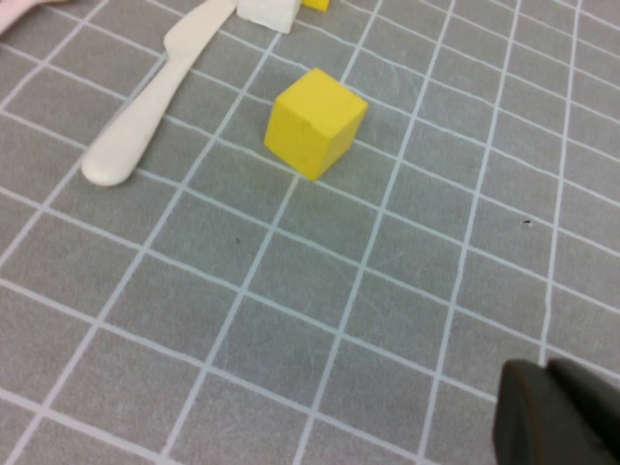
Of pixel (241, 230) and pixel (289, 446), the one farther from the camera is pixel (241, 230).
The picture puts pixel (375, 111) at a depth of 35.2 cm.
Of pixel (47, 381) and pixel (229, 214), the camera is farther from pixel (229, 214).
The depth of pixel (425, 54) is 39.2 cm.
In camera coordinates, pixel (461, 325) has a depth of 28.7 cm.
The 3D distance between pixel (241, 230) and pixel (375, 111) comes to 12.3 cm.
